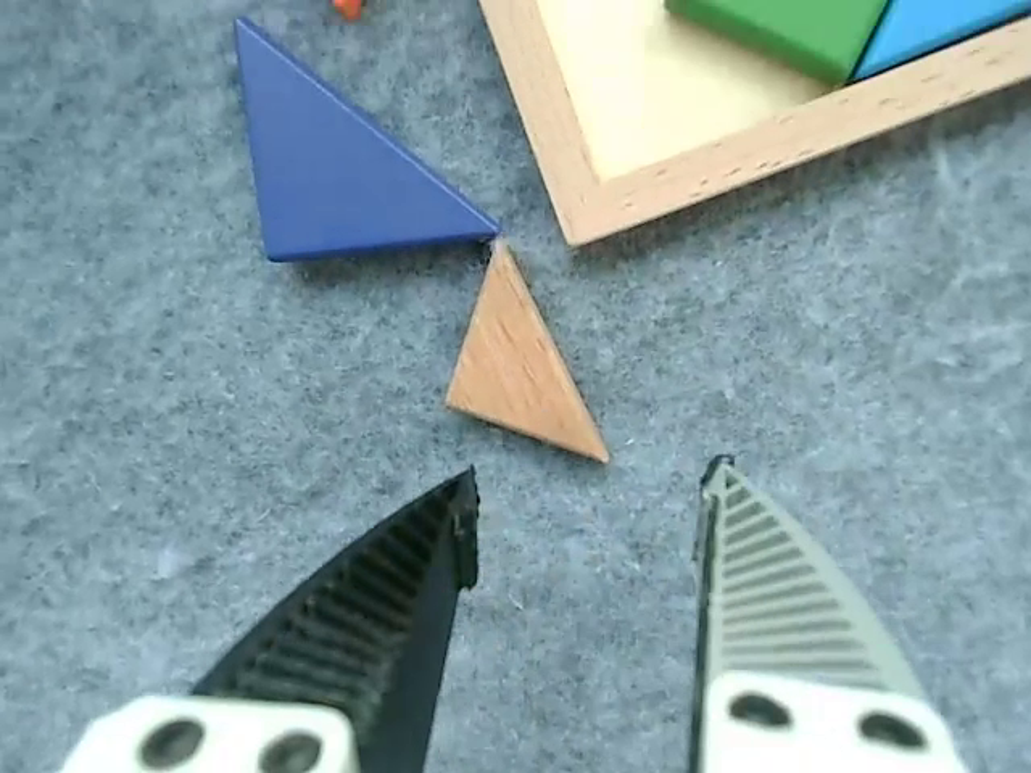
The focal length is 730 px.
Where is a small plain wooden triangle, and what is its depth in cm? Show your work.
Pixel: (516, 361)
Edges: (445, 403), (558, 348)
Size in the image = √((558 − 445)² + (403 − 348)²) = 126 px
Real size ≈ 2.7 cm
Distance = focal length × real size / size in the image = 730 × 2.7 / 126 = 15.6 cm
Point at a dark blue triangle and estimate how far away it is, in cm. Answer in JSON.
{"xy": [331, 161], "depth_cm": 14.1}
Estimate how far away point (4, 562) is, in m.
0.174
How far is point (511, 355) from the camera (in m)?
0.144
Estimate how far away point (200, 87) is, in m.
0.152
